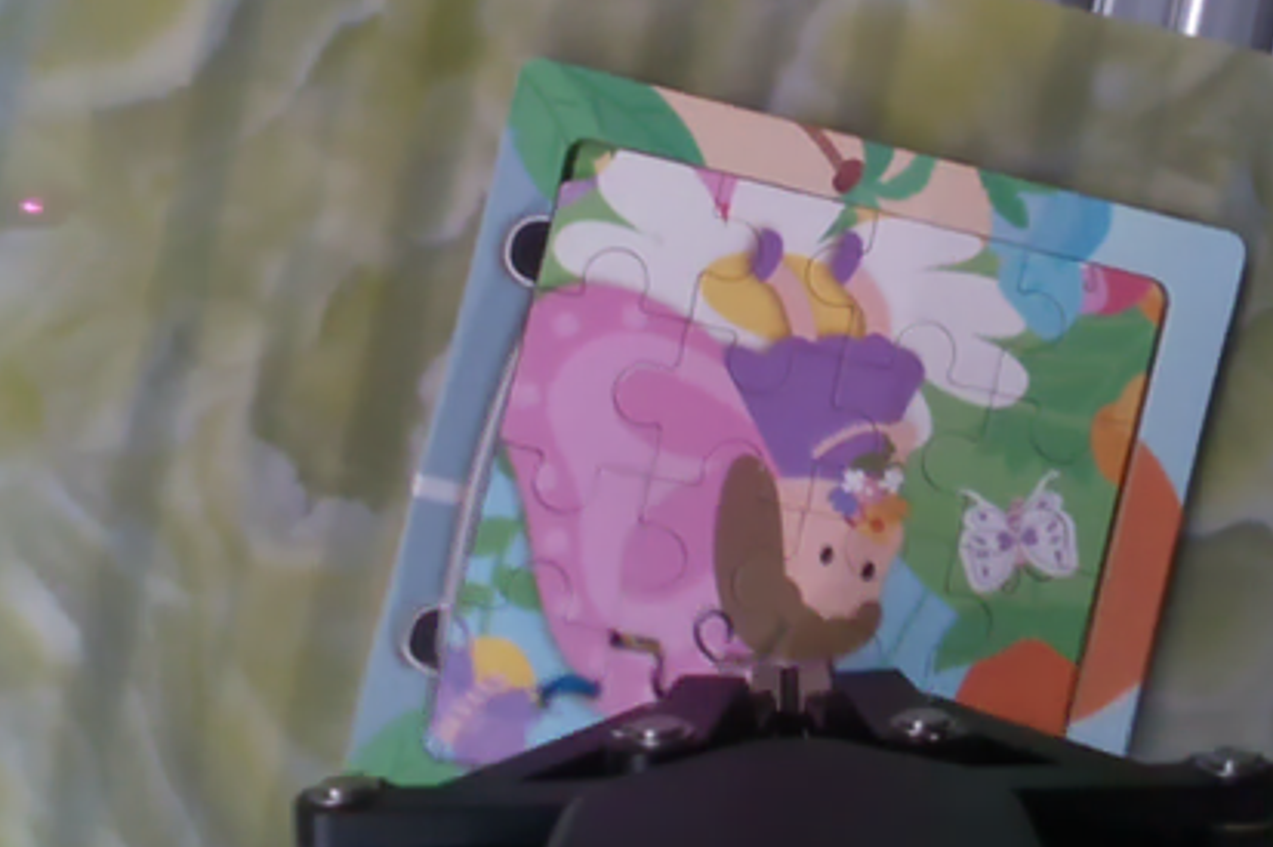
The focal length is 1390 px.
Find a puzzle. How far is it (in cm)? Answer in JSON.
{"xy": [830, 383], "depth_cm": 27.6}
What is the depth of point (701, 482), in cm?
27.3
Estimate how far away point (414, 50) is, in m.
0.27
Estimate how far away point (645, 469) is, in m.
0.27
